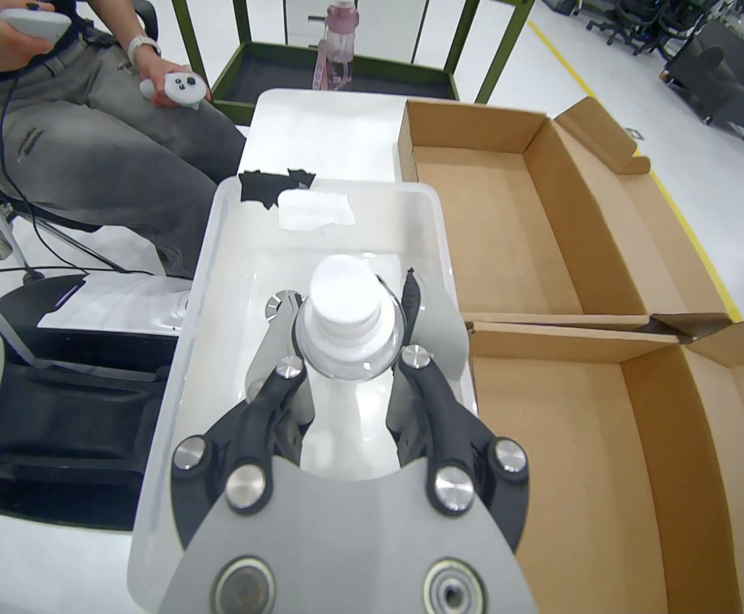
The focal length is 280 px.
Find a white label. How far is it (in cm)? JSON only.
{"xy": [318, 210], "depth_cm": 27.3}
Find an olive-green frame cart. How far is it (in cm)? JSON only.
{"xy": [272, 78], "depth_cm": 79.7}
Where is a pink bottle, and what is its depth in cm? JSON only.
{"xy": [333, 41], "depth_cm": 66.2}
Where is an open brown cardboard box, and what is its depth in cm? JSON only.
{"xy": [570, 464], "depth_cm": 24.6}
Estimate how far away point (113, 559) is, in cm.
35.8
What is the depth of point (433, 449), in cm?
6.5
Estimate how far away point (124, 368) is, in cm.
59.7
